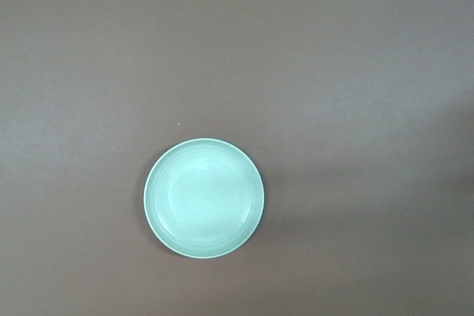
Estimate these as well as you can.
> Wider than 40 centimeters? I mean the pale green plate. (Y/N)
N
